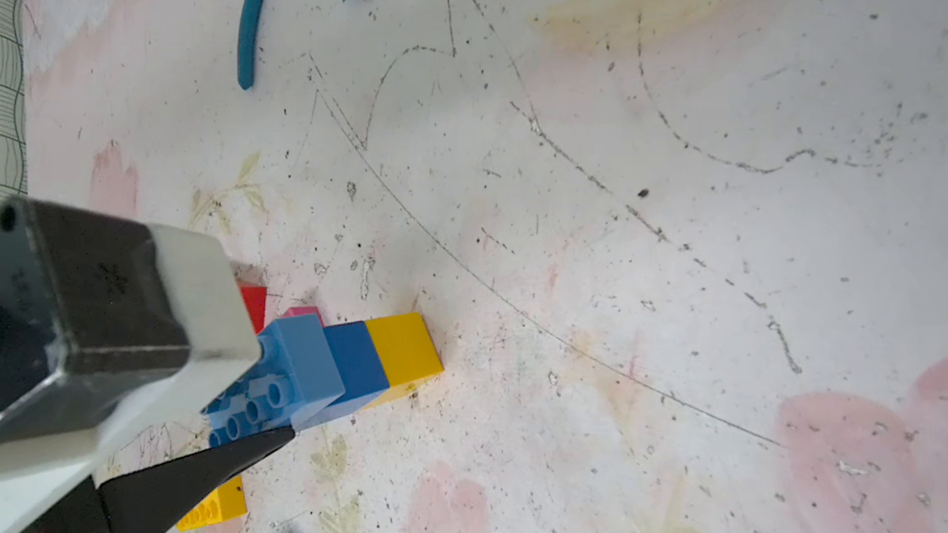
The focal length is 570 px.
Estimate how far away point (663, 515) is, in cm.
21.6
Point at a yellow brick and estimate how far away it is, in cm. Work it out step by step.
Pixel: (405, 346)
Endpoints: (395, 316), (408, 394)
Span in the image = √((408 − 395)² + (394 − 316)²) = 79 px
Real span ≈ 3.5 cm
Depth = focal length × real span ÷ span in the image = 570 × 3.5 ÷ 79 = 25.3 cm
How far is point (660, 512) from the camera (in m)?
0.217
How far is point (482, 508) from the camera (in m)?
0.270
